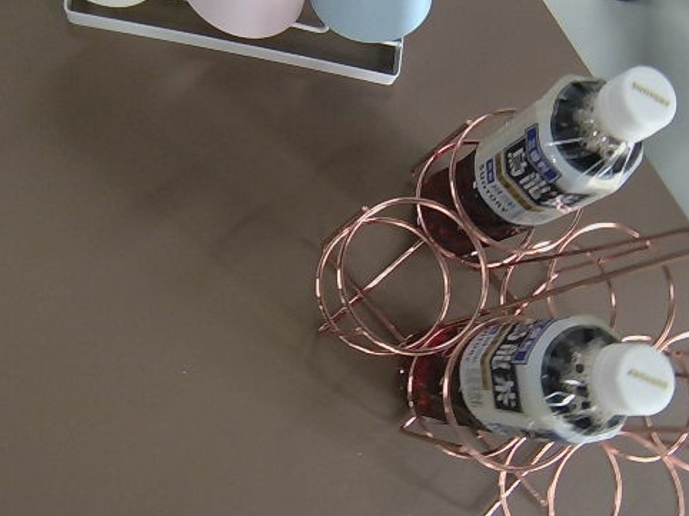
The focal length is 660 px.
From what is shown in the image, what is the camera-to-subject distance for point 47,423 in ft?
1.36

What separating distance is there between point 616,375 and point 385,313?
213 mm

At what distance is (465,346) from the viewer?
397mm

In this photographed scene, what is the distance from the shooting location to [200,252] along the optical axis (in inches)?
17.71

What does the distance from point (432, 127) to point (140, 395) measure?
28.1cm

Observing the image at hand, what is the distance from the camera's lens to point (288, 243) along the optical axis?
18.30 inches

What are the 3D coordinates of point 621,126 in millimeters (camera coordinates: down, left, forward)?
(-62, -131, 314)

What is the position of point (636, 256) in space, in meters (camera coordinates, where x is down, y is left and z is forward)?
(-0.001, -0.238, 0.534)

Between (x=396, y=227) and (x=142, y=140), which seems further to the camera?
(x=396, y=227)

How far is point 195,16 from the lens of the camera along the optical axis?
46.8 cm

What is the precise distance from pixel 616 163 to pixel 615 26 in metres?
0.42

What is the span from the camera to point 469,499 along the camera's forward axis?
47.2 cm

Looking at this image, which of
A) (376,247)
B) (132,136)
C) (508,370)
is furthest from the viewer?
(376,247)

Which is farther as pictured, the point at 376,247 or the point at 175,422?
the point at 376,247

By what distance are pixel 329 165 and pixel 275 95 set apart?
0.06 m

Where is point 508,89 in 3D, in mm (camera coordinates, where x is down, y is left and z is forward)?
(-132, -128, 523)

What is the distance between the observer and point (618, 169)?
1.102 ft

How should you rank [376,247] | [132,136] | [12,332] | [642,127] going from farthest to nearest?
[376,247]
[132,136]
[12,332]
[642,127]

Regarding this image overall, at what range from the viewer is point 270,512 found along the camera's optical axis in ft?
1.44

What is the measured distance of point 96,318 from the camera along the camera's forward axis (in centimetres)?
42.9

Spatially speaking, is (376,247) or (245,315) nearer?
(245,315)

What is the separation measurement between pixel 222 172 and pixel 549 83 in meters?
0.27

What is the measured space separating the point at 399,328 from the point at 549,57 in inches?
9.93
